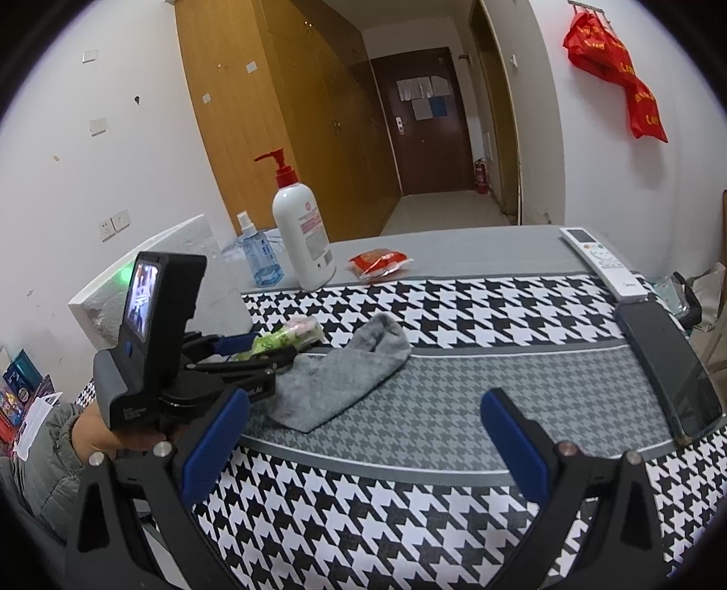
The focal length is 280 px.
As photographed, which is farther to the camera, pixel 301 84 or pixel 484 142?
pixel 484 142

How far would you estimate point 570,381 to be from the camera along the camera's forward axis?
0.171 metres

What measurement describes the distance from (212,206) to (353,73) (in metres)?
1.997

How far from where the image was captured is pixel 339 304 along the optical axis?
0.342 meters

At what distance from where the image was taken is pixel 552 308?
0.241 meters

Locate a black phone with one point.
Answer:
[668, 363]

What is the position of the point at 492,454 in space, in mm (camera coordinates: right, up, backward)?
(84, -96, -150)

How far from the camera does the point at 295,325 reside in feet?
0.894

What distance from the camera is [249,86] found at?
101.9 centimetres

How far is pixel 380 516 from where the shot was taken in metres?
0.136

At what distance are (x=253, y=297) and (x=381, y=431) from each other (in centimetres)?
32.2

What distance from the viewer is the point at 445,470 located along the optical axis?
15.2cm

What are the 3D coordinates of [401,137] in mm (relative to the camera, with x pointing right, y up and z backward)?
(499, 2267, -3154)

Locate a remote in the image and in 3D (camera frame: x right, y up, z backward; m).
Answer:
(600, 263), at (0.290, 0.055, -0.246)

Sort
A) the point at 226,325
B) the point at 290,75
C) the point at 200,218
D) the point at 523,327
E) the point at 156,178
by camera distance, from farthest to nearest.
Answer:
the point at 290,75 > the point at 156,178 > the point at 226,325 > the point at 200,218 > the point at 523,327

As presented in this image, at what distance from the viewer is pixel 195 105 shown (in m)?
1.113

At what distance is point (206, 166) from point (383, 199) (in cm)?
188.9

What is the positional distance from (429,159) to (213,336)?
3758mm

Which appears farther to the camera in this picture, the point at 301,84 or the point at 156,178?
the point at 301,84
